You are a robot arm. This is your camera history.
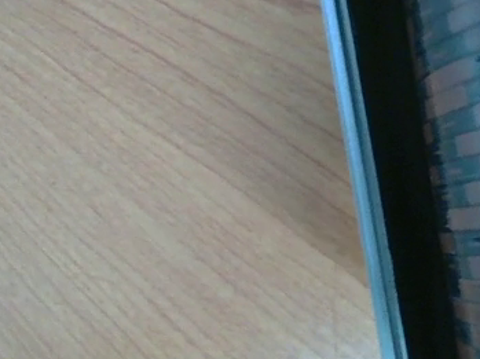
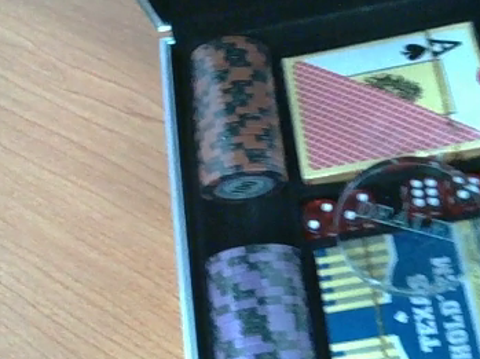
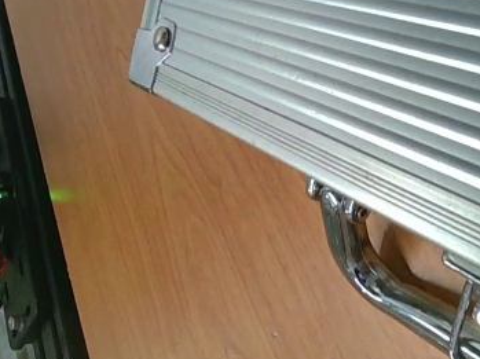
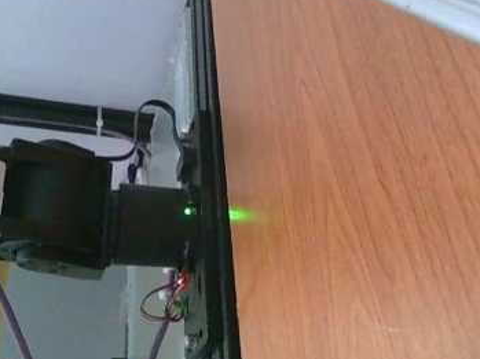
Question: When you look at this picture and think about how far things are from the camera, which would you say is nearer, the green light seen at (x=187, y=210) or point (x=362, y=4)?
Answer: point (x=362, y=4)

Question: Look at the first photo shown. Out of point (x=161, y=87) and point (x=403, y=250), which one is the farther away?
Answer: point (x=161, y=87)

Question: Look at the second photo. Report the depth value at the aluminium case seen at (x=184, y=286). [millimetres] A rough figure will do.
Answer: 219

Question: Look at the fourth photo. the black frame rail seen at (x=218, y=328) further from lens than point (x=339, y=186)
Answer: yes

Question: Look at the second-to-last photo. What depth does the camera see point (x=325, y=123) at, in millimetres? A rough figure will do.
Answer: 98

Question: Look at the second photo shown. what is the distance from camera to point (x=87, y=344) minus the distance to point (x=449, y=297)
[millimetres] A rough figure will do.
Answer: 49

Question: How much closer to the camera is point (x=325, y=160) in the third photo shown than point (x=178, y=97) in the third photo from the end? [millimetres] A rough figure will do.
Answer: 164

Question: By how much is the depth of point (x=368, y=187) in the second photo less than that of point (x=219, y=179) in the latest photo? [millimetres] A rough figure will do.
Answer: 174

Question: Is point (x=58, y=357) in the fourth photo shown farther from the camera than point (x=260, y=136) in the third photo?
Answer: yes

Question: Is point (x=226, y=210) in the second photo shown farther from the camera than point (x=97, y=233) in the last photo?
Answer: no

